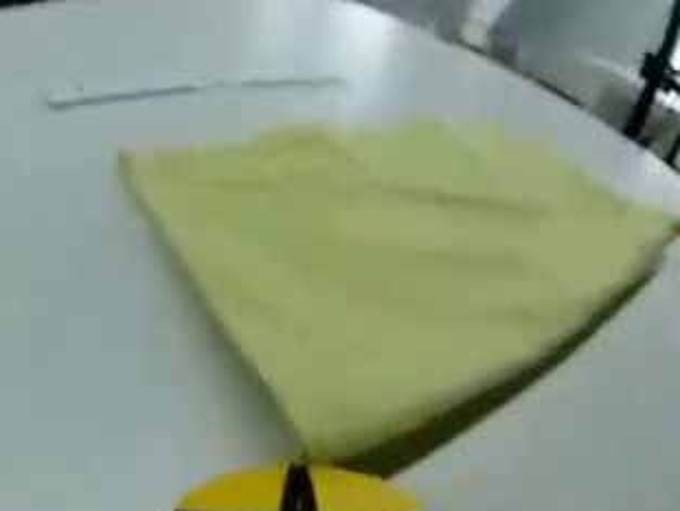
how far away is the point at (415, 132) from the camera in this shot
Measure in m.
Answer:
about 0.368m
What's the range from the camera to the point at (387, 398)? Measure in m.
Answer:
about 0.150m
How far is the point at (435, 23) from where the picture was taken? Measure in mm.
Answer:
about 2426mm
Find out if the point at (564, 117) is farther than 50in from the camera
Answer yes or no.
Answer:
no
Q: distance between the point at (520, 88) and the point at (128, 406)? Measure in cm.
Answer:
about 69.8cm
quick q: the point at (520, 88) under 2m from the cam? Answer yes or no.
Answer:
yes
